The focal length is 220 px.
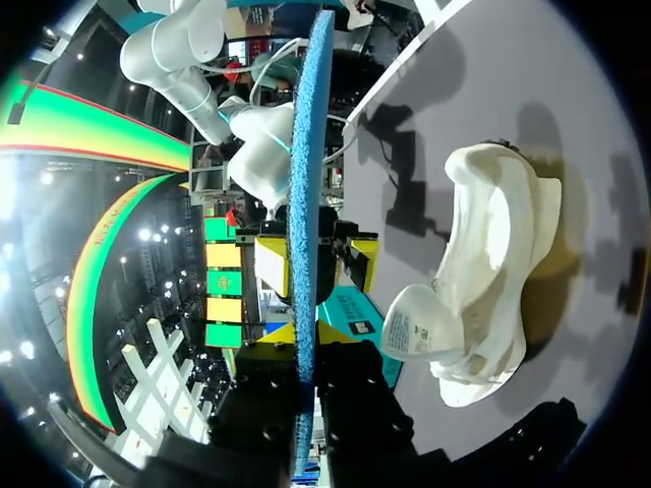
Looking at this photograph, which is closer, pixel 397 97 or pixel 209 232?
pixel 397 97

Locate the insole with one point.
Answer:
(302,183)

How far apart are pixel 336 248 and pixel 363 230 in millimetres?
478

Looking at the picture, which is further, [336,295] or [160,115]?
[160,115]

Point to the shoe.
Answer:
(488, 275)

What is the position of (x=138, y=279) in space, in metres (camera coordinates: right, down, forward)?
(-4.354, 0.869, 3.835)

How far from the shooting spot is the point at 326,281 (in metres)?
0.23

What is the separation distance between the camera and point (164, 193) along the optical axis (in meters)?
4.59

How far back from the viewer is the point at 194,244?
6.17 meters

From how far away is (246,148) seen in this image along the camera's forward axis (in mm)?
318

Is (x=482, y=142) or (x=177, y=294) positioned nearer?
(x=482, y=142)

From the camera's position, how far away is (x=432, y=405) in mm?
260

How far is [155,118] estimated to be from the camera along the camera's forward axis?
3757 mm

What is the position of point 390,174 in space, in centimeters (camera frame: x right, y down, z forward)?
(17.0, -16.3, 47.1)

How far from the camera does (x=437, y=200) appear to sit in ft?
1.00

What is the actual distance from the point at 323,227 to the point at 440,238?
21.0 centimetres

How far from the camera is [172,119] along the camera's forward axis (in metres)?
4.46

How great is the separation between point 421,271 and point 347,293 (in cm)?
34.3

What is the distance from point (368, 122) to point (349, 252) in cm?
55.0
